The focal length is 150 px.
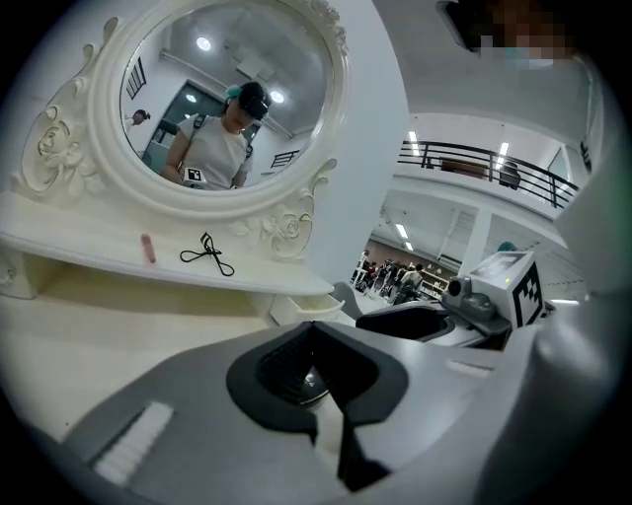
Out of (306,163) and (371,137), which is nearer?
(306,163)

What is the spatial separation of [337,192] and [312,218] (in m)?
0.15

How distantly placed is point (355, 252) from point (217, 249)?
2.108ft

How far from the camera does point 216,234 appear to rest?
0.26 meters

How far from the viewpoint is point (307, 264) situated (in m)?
0.51

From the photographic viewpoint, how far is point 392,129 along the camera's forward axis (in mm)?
626

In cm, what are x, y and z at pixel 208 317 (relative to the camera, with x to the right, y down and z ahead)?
(-18.1, 11.4, 21.2)

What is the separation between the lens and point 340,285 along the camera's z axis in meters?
0.73

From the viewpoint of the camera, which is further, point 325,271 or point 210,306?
point 325,271

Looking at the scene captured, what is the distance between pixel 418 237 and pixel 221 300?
4981 mm

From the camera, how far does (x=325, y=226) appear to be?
0.51 m

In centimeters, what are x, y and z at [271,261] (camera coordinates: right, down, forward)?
(-11.0, 2.9, 36.7)

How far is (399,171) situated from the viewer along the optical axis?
8.694ft

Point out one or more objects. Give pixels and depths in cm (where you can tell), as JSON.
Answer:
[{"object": "pink stick", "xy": [148, 249]}, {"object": "black eyelash curler", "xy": [208, 251], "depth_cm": 22.4}]

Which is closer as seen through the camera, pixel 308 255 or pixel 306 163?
pixel 306 163

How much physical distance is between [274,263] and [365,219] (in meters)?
0.54

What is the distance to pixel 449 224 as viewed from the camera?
9.478ft

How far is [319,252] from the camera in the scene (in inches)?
21.13
